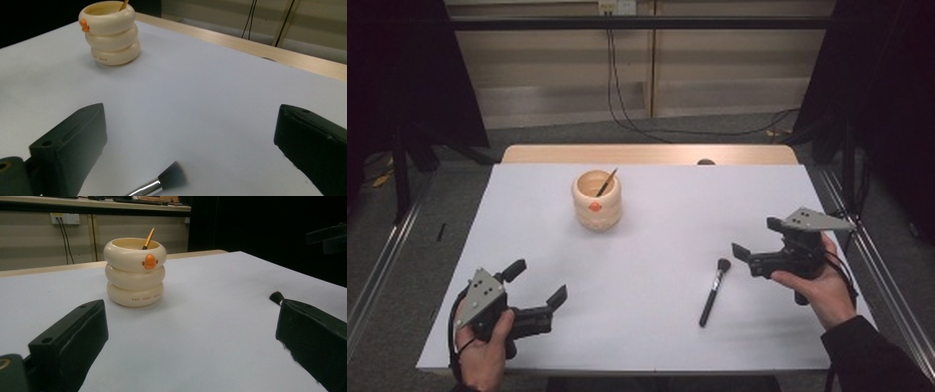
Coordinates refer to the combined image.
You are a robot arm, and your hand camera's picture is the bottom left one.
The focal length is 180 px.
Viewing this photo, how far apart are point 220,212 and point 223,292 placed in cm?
128.4

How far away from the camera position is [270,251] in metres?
1.088

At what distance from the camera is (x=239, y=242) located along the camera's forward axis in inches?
51.81

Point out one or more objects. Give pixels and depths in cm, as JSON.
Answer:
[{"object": "holder", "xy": [134, 271], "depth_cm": 26.9}]

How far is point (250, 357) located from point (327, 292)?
1.187 feet

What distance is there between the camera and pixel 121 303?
11.61 inches

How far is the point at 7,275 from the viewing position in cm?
40.3

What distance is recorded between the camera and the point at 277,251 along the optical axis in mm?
1044

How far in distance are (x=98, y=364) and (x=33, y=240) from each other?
1376 mm

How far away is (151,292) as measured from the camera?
0.298m

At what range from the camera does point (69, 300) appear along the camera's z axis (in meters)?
0.302

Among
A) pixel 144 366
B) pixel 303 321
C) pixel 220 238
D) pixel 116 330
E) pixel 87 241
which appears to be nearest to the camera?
pixel 303 321

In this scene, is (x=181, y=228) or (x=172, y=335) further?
(x=181, y=228)

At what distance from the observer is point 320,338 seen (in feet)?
0.202

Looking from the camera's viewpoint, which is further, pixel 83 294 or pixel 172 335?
pixel 83 294

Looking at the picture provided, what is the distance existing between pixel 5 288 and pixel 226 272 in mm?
487

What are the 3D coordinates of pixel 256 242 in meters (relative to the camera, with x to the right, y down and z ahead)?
(0.550, -0.345, 1.172)

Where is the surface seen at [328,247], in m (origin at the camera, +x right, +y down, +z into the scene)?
(0.245, -0.075, 0.278)
